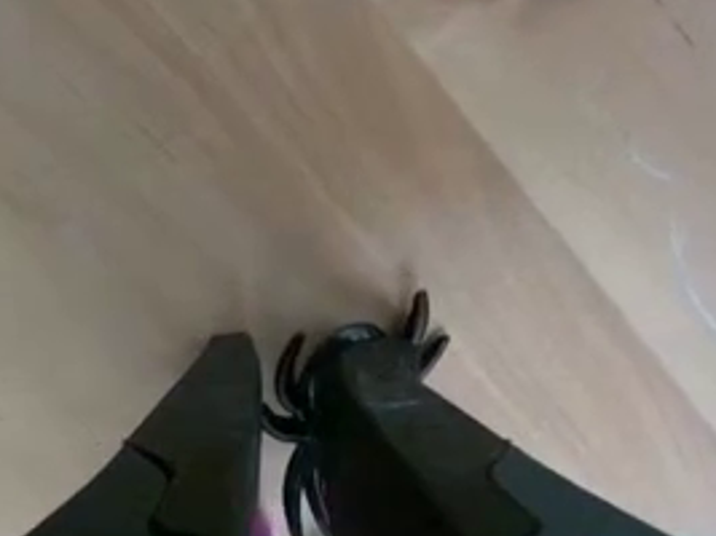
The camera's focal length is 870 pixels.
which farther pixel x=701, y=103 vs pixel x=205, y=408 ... Pixel x=701, y=103
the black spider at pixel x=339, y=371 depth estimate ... 3.8 inches
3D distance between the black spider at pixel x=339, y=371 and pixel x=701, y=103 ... 2.0 inches
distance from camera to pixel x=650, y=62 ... 4.0 inches
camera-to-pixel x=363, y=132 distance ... 3.8 inches
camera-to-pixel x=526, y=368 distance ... 4.7 inches
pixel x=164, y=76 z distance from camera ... 3.5 inches
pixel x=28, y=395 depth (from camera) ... 4.0 inches
